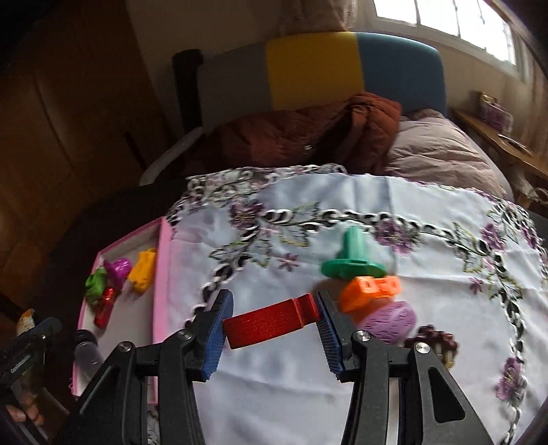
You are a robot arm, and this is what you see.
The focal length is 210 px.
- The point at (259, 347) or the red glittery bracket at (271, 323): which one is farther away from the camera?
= point at (259, 347)
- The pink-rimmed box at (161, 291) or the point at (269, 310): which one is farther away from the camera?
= pink-rimmed box at (161, 291)
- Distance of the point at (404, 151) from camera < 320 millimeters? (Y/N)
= N
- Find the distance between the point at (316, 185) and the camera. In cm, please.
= 35.4
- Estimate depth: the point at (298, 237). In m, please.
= 0.283
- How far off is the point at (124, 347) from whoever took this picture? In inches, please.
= 2.4
